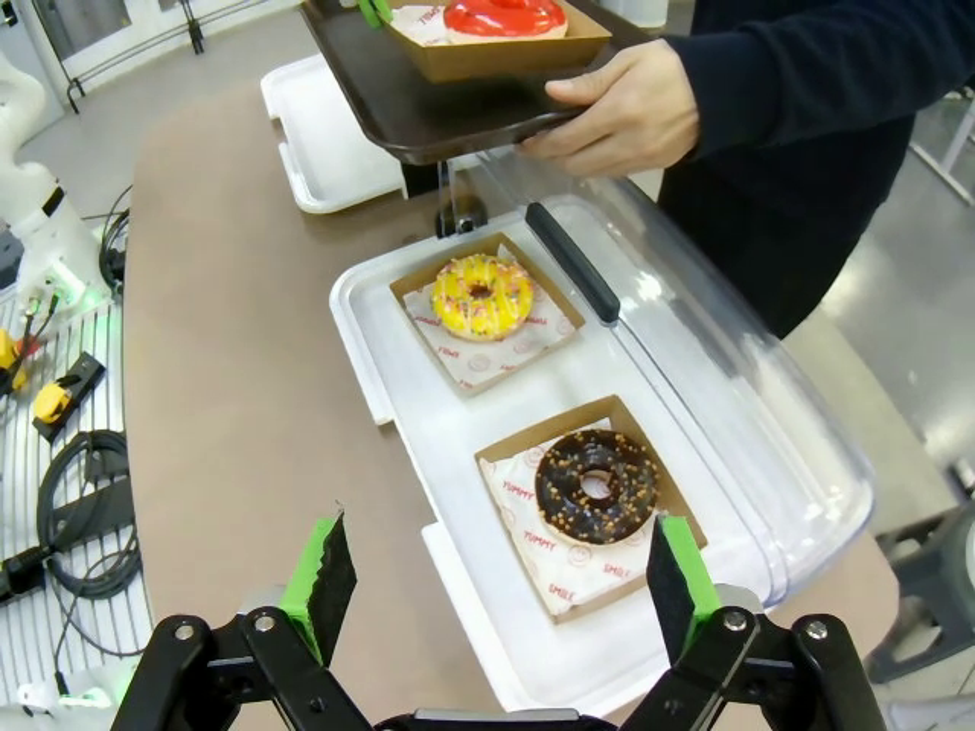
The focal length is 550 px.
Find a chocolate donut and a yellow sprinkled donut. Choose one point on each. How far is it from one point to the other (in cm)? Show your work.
Chocolate donut: pixel (600, 453), depth ≈ 41.2 cm
Yellow sprinkled donut: pixel (482, 293), depth ≈ 50.7 cm
Difference across the image ≈ 16.4 cm
Depth difference = 50.7 − 41.2 = 9.5 cm
Total distance = √(difference across the image² + depth difference²) = √(16.4² + 9.5²) = 19.0 cm
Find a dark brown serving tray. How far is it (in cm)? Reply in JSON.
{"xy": [424, 122], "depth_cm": 33.0}
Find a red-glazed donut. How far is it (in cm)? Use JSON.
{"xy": [473, 22], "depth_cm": 33.0}
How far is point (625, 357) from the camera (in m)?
0.490
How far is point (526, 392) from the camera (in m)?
0.477
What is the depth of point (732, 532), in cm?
40.1
